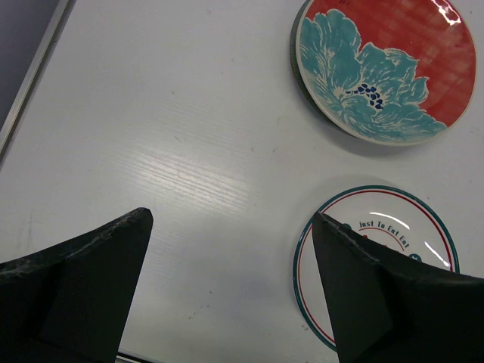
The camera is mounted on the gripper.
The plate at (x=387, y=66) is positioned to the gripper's right.
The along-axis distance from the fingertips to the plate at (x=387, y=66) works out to 0.249 metres.
